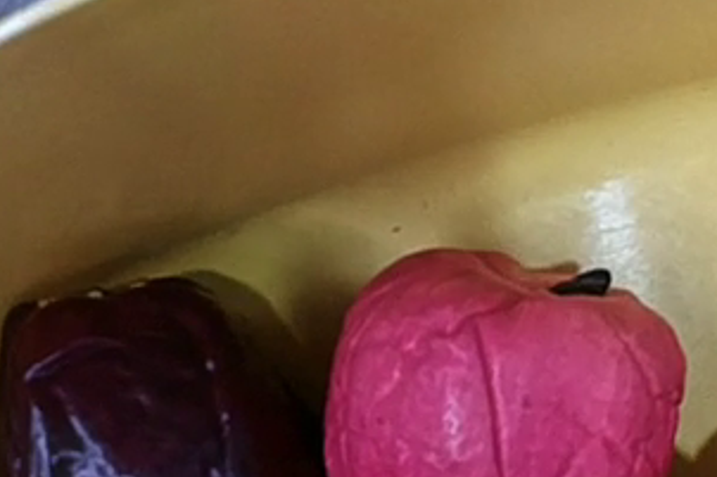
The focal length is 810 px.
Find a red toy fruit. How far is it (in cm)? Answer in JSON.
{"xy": [504, 397], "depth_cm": 11.3}
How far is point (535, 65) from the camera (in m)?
0.123
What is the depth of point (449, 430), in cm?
11.4
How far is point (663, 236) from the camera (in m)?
0.165
